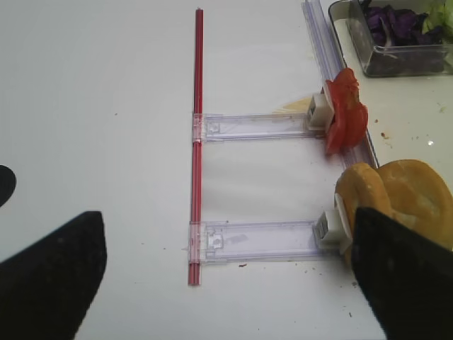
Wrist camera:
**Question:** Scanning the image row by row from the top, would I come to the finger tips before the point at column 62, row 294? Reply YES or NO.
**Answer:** YES.

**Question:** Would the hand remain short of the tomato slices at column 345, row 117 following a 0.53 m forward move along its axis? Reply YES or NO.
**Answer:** NO.

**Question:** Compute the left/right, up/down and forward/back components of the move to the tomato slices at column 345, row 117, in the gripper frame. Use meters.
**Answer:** 0.122 m to the right; 0.025 m down; 0.241 m forward.

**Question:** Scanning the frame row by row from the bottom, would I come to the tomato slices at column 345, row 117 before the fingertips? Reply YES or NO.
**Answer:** NO.

